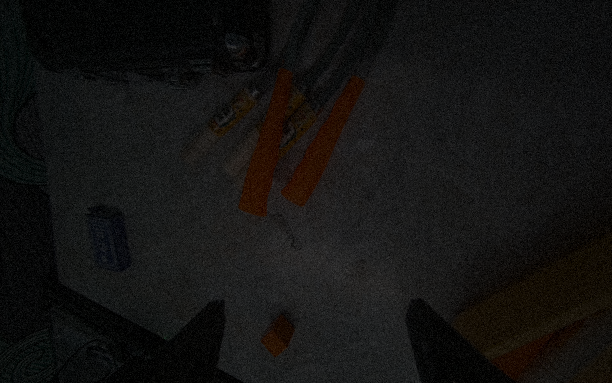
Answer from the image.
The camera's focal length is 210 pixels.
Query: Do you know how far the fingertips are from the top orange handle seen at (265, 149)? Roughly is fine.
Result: 16 centimeters
